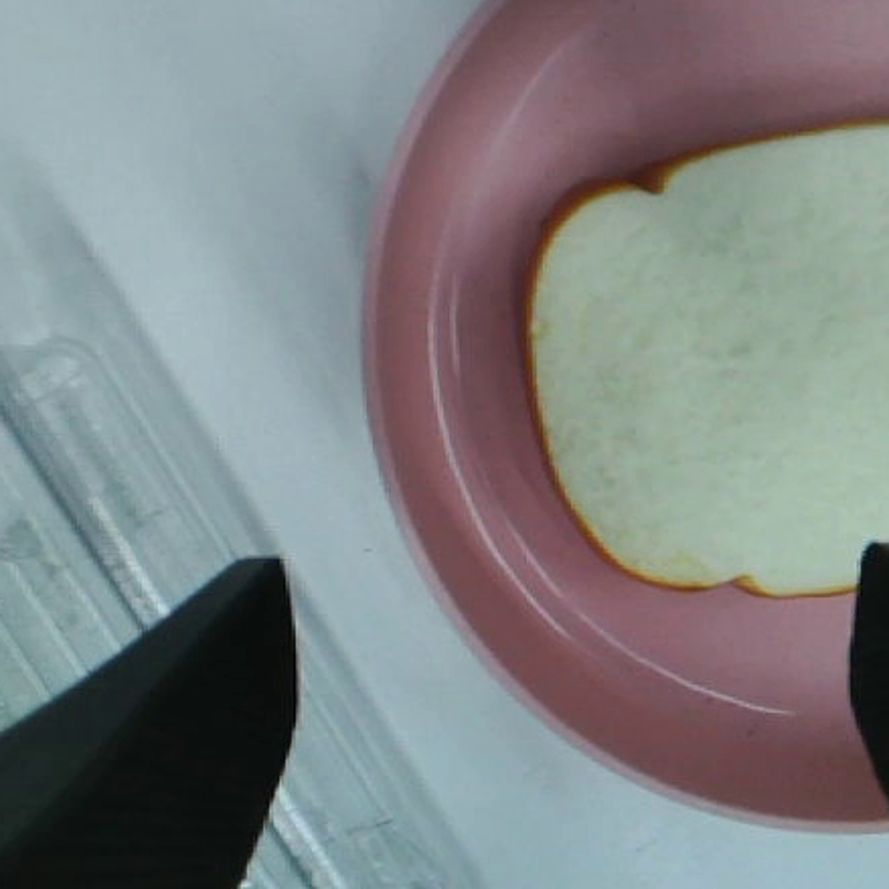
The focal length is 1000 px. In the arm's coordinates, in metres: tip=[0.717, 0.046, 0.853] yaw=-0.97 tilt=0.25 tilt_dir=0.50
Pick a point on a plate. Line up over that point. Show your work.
Plate: pixel (649, 39)
Spot straight below the gripper: (546, 453)
Gap right in the image: about 0.021 m
Gap up in the image: about 0.091 m
Image right, in the arm's axes = (cos(yaw), sin(yaw)) = (cos(-0.97), sin(-0.97)) = (0.565, -0.825)
Image up, in the arm's axes = (-sin(yaw), cos(yaw)) = (0.825, 0.565)
Move = gap right * image right + gap up * image up = 0.021 * (0.565, -0.825) + 0.091 * (0.825, 0.565) = (0.087, 0.034) m
Target = tip + move = (0.717, 0.046) + (0.087, 0.034) = (0.804, 0.080) m
Length of the move = sqrt(0.087^2 + 0.034^2) = 0.093 m
Lined up already (within 0.02 m)? 0.093 >= 0.02, so no
